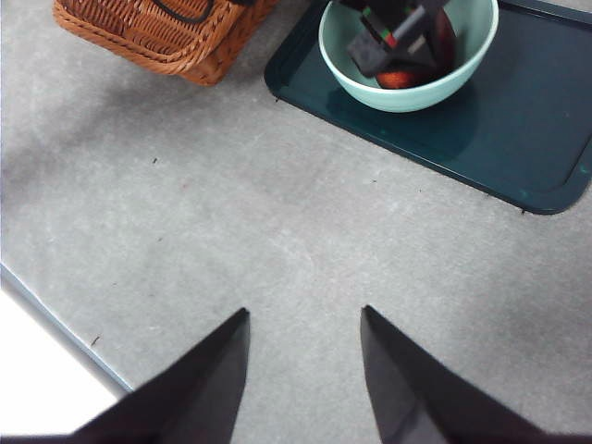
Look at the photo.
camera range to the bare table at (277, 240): 31.8 centimetres
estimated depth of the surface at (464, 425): 6.7 centimetres
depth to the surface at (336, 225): 31.1 centimetres
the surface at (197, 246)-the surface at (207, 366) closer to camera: The surface at (207, 366)
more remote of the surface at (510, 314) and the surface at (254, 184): The surface at (254, 184)
